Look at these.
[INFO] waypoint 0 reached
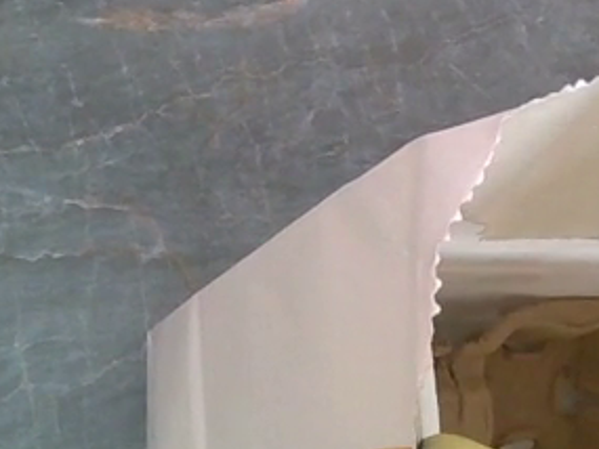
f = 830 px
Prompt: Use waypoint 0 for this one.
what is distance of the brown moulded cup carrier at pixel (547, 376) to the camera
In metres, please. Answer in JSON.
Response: {"result_m": 0.370}

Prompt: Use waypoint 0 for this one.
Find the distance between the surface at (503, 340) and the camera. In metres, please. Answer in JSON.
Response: {"result_m": 0.327}

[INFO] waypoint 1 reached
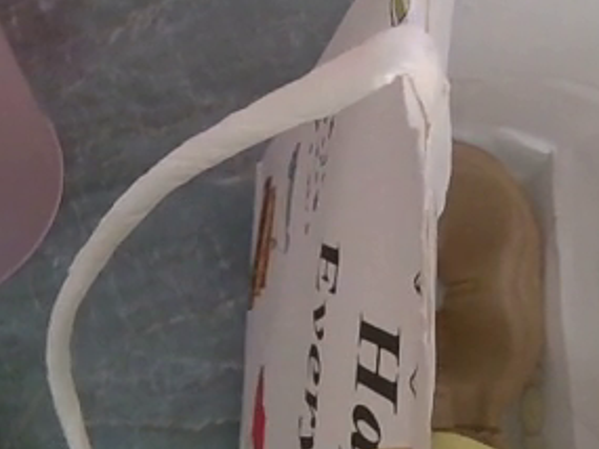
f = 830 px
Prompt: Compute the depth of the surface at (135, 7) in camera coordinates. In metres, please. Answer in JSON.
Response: {"result_m": 0.385}

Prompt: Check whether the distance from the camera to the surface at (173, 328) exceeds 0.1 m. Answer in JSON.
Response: {"result": true}

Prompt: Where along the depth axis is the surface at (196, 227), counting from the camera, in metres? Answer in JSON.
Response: {"result_m": 0.359}

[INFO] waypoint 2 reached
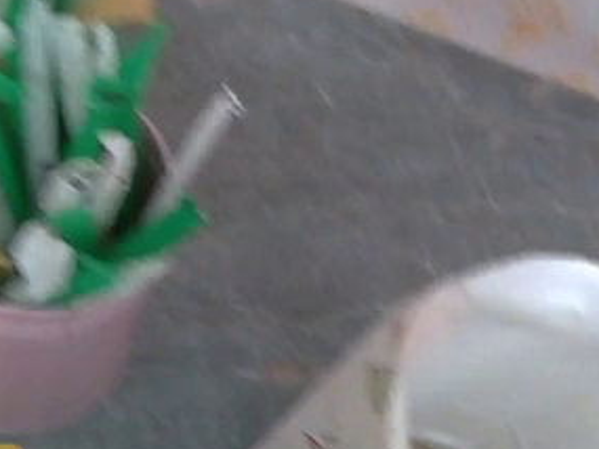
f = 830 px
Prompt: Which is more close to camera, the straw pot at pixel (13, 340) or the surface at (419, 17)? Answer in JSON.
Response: {"result": "straw pot at pixel (13, 340)"}

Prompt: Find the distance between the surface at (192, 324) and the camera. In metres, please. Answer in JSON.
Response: {"result_m": 0.485}

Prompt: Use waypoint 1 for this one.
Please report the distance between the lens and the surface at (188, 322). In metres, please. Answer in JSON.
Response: {"result_m": 0.348}

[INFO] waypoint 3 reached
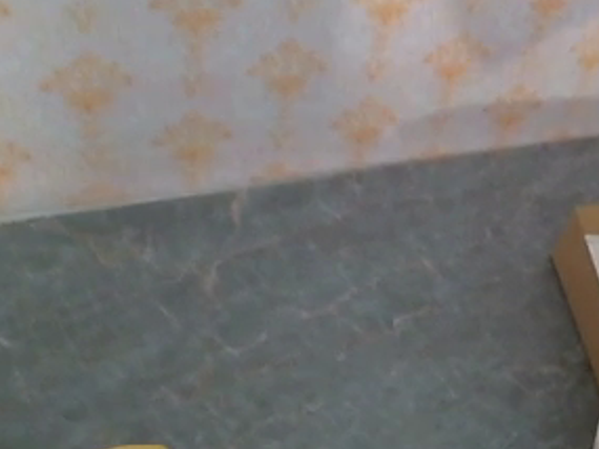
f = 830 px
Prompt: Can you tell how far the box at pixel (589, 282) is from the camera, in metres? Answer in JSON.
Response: {"result_m": 0.597}

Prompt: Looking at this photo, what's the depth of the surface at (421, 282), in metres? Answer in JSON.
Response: {"result_m": 0.633}

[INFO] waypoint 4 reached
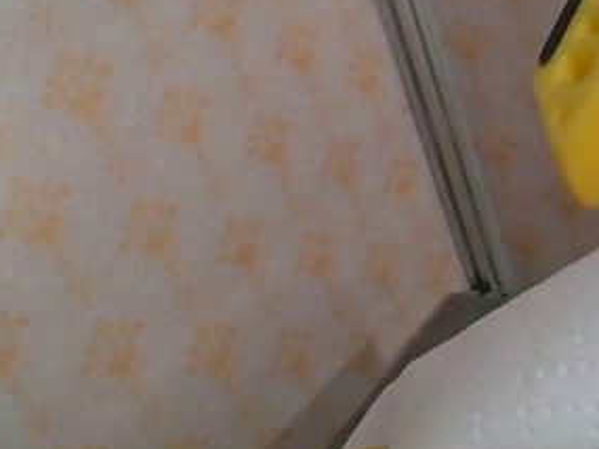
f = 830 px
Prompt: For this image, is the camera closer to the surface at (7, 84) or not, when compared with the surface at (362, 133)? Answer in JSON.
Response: {"result": true}

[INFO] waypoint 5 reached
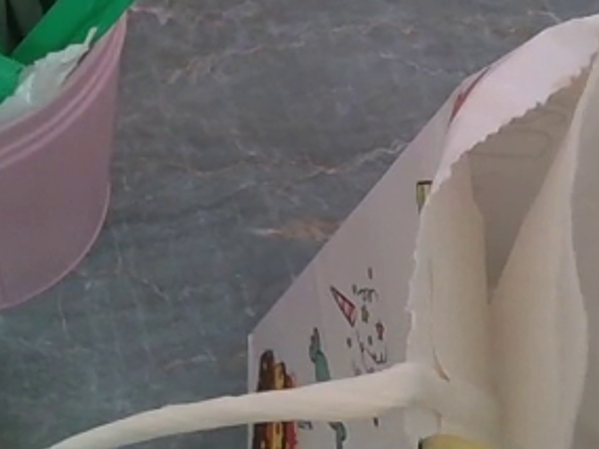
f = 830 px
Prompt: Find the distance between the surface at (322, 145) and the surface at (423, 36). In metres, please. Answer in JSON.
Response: {"result_m": 0.092}

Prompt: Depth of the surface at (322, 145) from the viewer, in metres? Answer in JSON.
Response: {"result_m": 0.400}

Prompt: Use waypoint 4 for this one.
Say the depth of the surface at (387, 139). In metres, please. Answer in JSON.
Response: {"result_m": 0.862}

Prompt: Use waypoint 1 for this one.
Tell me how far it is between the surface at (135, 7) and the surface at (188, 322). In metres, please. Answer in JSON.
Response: {"result_m": 0.146}

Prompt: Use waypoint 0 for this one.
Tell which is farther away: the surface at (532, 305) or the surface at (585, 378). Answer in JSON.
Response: {"result": "surface at (585, 378)"}

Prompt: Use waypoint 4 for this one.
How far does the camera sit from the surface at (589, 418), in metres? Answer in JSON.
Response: {"result_m": 0.061}

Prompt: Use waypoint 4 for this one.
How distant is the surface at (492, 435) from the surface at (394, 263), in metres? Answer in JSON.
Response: {"result_m": 0.829}

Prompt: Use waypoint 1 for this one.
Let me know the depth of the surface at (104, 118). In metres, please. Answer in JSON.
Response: {"result_m": 0.369}

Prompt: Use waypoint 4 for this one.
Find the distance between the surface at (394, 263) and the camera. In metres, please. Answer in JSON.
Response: {"result_m": 0.888}

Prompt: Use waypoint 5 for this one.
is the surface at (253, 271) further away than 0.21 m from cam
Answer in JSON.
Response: {"result": true}

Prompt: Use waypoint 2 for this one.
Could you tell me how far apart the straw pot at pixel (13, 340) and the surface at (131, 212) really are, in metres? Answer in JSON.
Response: {"result_m": 0.062}

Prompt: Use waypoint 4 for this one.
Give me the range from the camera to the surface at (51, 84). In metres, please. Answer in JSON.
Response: {"result_m": 0.607}

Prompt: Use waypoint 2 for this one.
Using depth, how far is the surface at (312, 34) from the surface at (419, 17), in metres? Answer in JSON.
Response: {"result_m": 0.104}

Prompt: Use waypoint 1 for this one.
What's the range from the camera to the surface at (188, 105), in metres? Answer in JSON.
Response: {"result_m": 0.374}

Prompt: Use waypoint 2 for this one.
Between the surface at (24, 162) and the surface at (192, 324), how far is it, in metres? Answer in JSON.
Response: {"result_m": 0.182}

